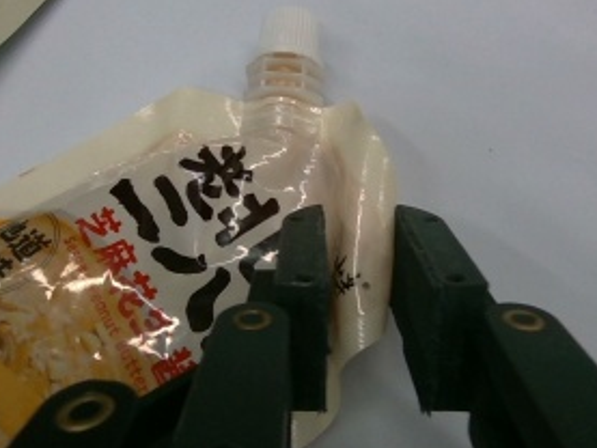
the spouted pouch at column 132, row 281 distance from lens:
4.2 in
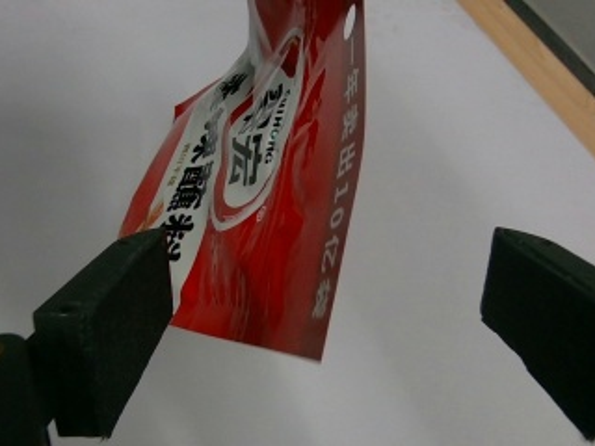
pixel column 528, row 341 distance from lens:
3.4 in
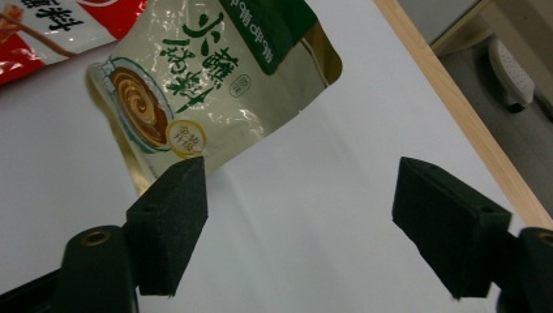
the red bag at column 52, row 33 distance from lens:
8.9 in
